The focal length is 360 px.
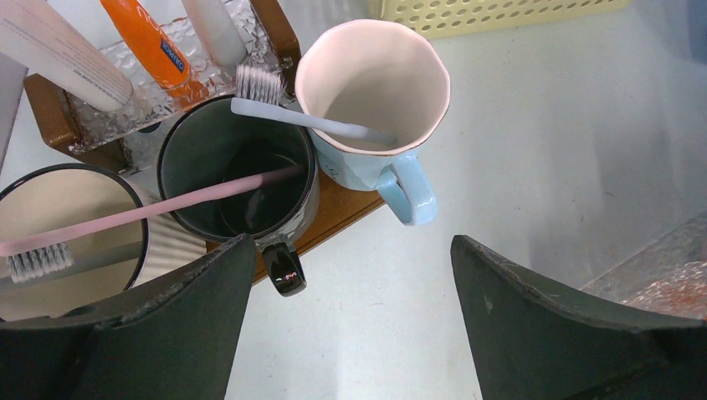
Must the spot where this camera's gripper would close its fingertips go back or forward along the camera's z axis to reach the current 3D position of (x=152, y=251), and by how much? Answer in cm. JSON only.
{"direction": "forward", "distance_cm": 4.1}

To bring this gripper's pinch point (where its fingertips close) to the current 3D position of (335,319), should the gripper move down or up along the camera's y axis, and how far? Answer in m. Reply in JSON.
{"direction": "down", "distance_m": 0.079}

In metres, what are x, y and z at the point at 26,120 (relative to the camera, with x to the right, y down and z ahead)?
(-0.305, -0.074, 0.328)

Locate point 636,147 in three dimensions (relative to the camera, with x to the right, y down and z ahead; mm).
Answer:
(269, -51, 341)

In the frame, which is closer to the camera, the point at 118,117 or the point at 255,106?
the point at 255,106

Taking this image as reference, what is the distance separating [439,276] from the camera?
1.006 feet

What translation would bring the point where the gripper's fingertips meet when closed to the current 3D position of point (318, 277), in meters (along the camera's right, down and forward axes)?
(-0.031, 0.046, 0.154)

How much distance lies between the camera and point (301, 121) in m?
0.165

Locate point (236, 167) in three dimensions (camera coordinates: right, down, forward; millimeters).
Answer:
(-94, -26, 283)

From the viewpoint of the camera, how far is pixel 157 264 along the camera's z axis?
197 millimetres

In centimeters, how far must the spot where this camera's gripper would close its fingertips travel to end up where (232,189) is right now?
11.0

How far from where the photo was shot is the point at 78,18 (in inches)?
13.96

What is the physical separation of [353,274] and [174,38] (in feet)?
0.767

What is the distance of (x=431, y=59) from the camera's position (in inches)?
7.81

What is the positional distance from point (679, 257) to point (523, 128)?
0.177 m

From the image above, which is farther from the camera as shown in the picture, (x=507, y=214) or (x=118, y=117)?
(x=507, y=214)

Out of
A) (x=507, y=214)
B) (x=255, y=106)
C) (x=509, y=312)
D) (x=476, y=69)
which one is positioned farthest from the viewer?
(x=476, y=69)

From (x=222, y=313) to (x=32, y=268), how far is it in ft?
0.313

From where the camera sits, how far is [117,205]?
209 mm

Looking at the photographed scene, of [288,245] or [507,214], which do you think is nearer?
[288,245]

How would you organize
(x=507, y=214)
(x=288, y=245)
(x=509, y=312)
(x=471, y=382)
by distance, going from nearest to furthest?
1. (x=509, y=312)
2. (x=288, y=245)
3. (x=471, y=382)
4. (x=507, y=214)

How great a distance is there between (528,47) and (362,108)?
216 millimetres

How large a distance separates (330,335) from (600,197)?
0.274m

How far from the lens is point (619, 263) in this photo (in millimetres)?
315

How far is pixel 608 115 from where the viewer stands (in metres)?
0.348

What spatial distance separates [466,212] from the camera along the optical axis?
0.321m

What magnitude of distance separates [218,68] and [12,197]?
6.08 inches
